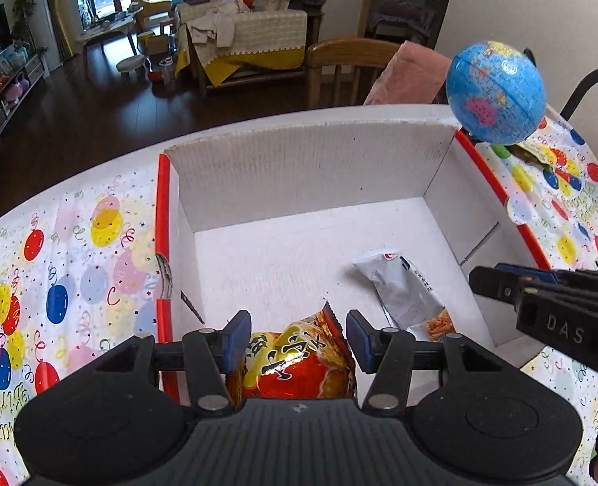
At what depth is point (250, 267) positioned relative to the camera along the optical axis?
0.273 metres

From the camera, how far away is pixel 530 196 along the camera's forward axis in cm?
36.2

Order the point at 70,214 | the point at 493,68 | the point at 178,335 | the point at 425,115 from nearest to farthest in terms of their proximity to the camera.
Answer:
the point at 178,335
the point at 493,68
the point at 70,214
the point at 425,115

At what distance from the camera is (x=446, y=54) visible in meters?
0.842

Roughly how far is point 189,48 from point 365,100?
1293 millimetres

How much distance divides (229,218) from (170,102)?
1.965 metres

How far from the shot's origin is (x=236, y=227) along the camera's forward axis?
295 mm

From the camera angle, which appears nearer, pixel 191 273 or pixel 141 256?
pixel 191 273

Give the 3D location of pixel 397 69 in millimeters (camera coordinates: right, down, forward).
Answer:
(267, -472, 657)

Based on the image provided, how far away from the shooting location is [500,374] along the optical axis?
59 mm

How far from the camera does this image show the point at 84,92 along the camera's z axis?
193.9cm

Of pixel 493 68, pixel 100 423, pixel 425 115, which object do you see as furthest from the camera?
pixel 425 115

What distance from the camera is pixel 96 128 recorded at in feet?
5.272

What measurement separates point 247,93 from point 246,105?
0.579ft

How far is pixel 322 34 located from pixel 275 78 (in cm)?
47.1

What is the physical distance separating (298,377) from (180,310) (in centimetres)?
8.1

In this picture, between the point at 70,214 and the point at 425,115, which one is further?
the point at 425,115

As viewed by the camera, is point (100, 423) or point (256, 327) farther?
point (256, 327)

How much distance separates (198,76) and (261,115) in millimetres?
492

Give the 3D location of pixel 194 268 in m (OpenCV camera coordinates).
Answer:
(-0.095, 0.023, 0.253)

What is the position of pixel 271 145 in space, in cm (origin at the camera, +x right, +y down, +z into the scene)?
(-2.3, -8.0, 23.0)

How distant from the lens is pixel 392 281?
9.37 inches

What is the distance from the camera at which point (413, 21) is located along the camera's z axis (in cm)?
241.3
